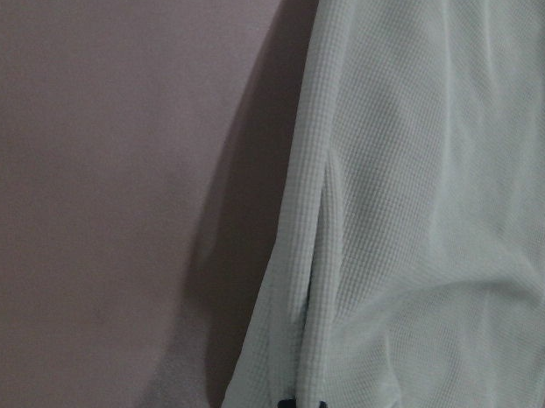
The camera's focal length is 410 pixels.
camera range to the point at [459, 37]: 23.5 cm
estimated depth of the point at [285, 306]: 15.0 cm
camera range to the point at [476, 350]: 27.1 cm
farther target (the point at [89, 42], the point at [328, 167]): The point at [328, 167]
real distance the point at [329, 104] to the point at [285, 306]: 8.1 cm
